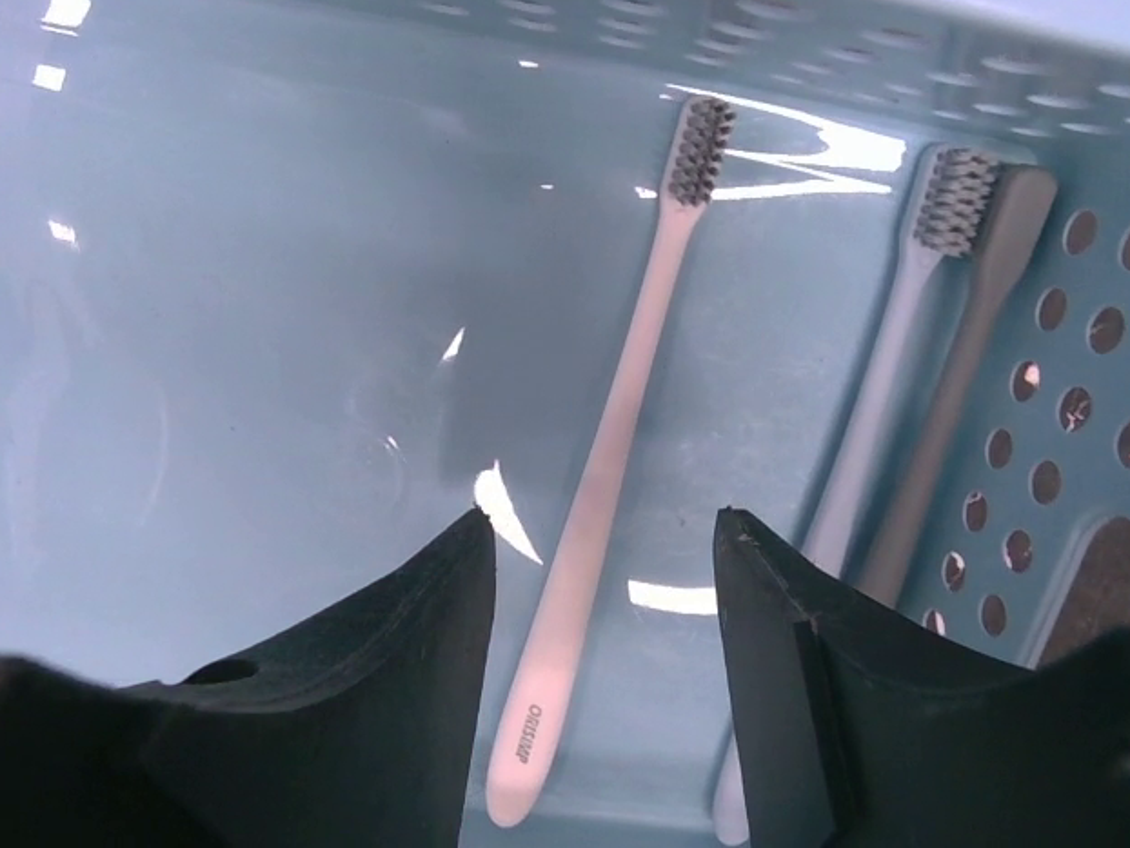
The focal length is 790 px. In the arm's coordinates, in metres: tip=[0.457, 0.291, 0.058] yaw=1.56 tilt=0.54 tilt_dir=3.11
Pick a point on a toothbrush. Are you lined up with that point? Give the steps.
Toothbrush: at (533, 721)
Going straight down, the gripper lands at: (605, 459)
Error right in the picture ≈ -0.019 m
Error up in the picture ≈ -0.070 m
Picture right, in the arm's axes = (cos(yaw), sin(yaw)) = (cos(1.56), sin(1.56)) = (0.011, 1.000)
Picture up, in the arm's axes = (-sin(yaw), cos(yaw)) = (-1.000, 0.011)
Move = error right × picture right + error up × picture up = -0.019 × (0.011, 1.000) + (-0.070) × (-1.000, 0.011) = (0.070, -0.020) m
Target = tip + move = (0.457, 0.291) + (0.070, -0.020) = (0.527, 0.271) m
Distance to move = √(0.070² + (-0.020)²) = 0.073 m
Lined up (within 0.02 m)? 0.073 ≥ 0.02, so no
